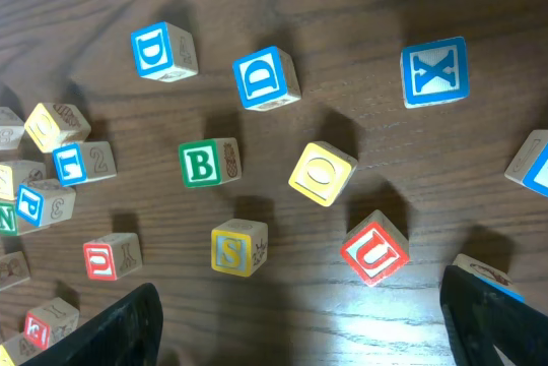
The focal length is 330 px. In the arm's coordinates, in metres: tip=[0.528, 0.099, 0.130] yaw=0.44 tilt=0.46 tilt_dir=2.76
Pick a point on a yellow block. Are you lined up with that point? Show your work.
Yellow block: pixel (230, 243)
Spot straight below the gripper: (353, 215)
Gap right in the image ≈ -0.077 m
Gap up in the image ≈ -0.019 m
Image right, in the arm's axes = (cos(yaw), sin(yaw)) = (cos(0.44), sin(0.44)) = (0.905, 0.426)
Image up, in the arm's axes = (-sin(yaw), cos(yaw)) = (-0.426, 0.905)
Move = gap right * image right + gap up * image up = -0.077 * (0.905, 0.426) + (-0.019) * (-0.426, 0.905) = (-0.062, -0.050) m
New position = tip + move = (0.528, 0.099) + (-0.062, -0.050) = (0.466, 0.049) m
Distance to move = sqrt((-0.062)^2 + (-0.050)^2) = 0.080 m
Lined up (within 0.02 m)? 0.080 >= 0.02, so no
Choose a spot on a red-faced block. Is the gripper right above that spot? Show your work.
Red-faced block: pixel (375, 254)
Spot straight below the gripper: (353, 215)
Gap right in the image ≈ 0.016 m
Gap up in the image ≈ -0.017 m
Image right, in the arm's axes = (cos(yaw), sin(yaw)) = (cos(0.44), sin(0.44)) = (0.905, 0.426)
Image up, in the arm's axes = (-sin(yaw), cos(yaw)) = (-0.426, 0.905)
Move = gap right * image right + gap up * image up = 0.016 * (0.905, 0.426) + (-0.017) * (-0.426, 0.905) = (0.022, -0.009) m
New position = tip + move = (0.528, 0.099) + (0.022, -0.009) = (0.550, 0.090) m
Distance to move = sqrt(0.022^2 + (-0.009)^2) = 0.024 m
Lined up (within 0.02 m)? 0.024 >= 0.02, so no
